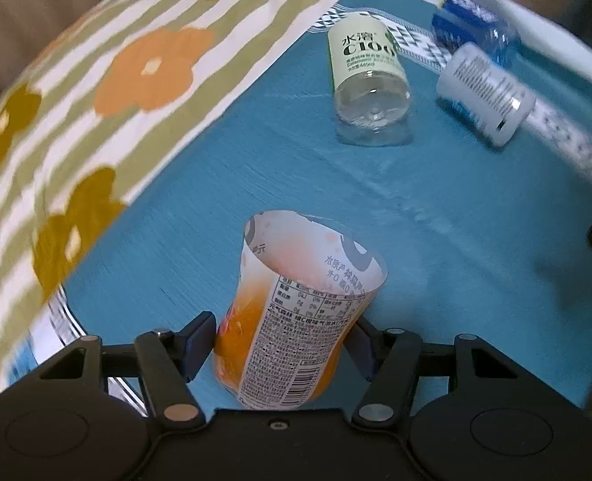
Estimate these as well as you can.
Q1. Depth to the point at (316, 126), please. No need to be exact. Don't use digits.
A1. twenty-seven centimetres

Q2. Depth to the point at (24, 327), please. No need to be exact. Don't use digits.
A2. forty-one centimetres

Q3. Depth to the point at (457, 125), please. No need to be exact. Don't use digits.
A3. twenty-six centimetres

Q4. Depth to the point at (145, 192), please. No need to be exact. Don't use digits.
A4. twenty-seven centimetres

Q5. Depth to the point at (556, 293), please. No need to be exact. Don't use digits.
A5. twenty centimetres

